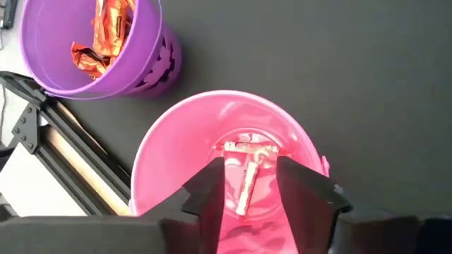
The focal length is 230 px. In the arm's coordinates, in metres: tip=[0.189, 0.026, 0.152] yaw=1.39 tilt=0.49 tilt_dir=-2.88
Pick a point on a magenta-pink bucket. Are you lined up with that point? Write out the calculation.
Magenta-pink bucket: at (168, 152)
Going straight down, the gripper lands at: (268, 157)
Offset right in the image ≈ -0.082 m
Offset up in the image ≈ 0.007 m
Image right, in the arm's axes = (cos(yaw), sin(yaw)) = (cos(1.39), sin(1.39)) = (0.180, 0.984)
Image up, in the arm's axes = (-sin(yaw), cos(yaw)) = (-0.984, 0.180)
Move = offset right · image right + offset up · image up = -0.082 · (0.180, 0.984) + 0.007 · (-0.984, 0.180) = (-0.022, -0.079) m
Goal = tip + move = (0.189, 0.026) + (-0.022, -0.079) = (0.167, -0.053) m
Distance to move = √((-0.022)² + (-0.079)²) = 0.082 m
Lined up (within 0.02 m)? 0.082 ≥ 0.02, so no
